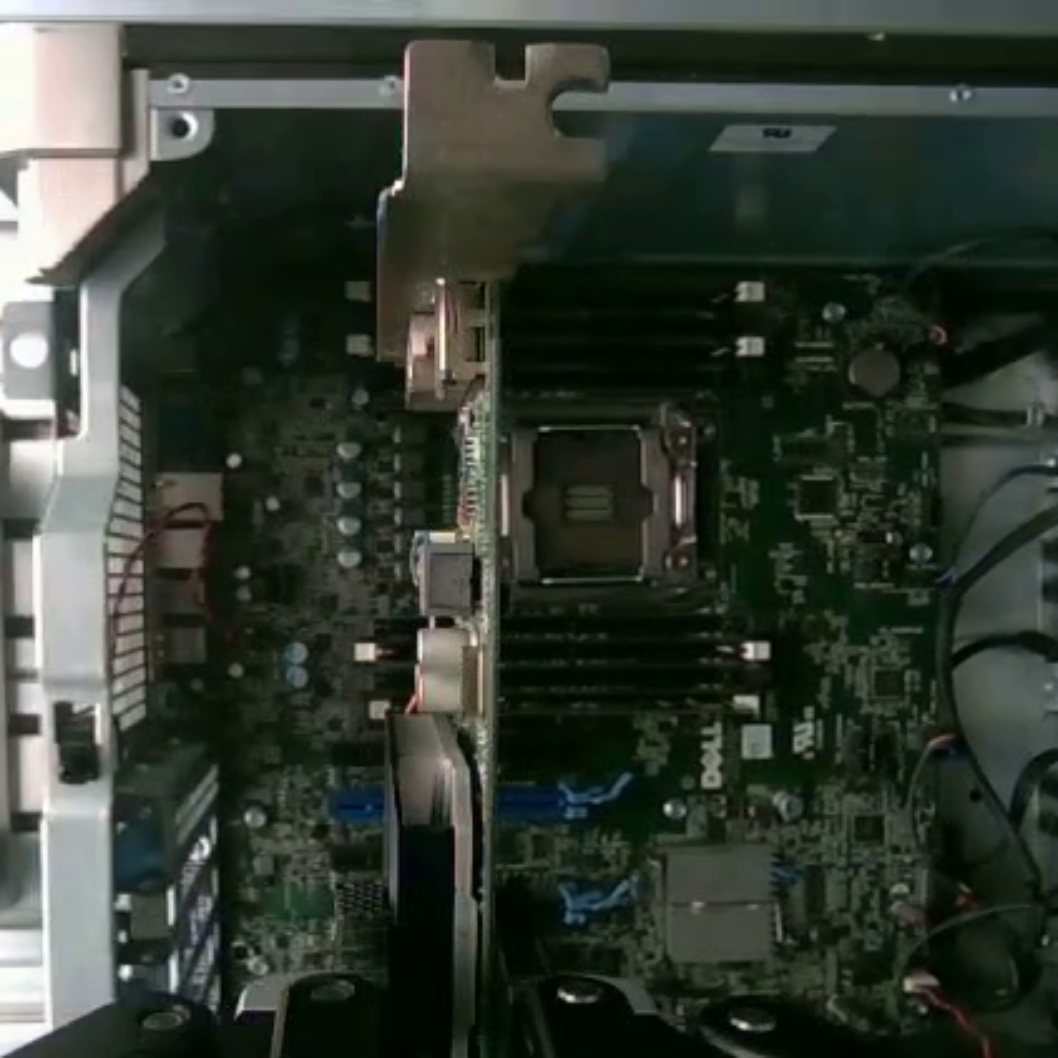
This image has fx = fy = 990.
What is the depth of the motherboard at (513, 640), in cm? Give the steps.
Actual size: about 28.1 cm
Opposite edges: (216, 630), (927, 654)
Size in the image = sqrt((927 - 216)^2 + (654 - 630)^2) = 711 px
Distance from the camera = focal length * actual size / size in the image = 990 * 28.1 / 711 = 39.1 cm
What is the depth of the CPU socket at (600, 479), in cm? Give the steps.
Actual size: about 6.2 cm
Opposite edges: (600, 423), (600, 584)
Size in the image = 584 - 423 = 161 px
Distance from the camera = focal length * actual size / size in the image = 990 * 6.2 / 161 = 38.1 cm
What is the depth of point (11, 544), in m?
0.399
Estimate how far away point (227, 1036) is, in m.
0.103
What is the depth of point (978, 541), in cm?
39.8
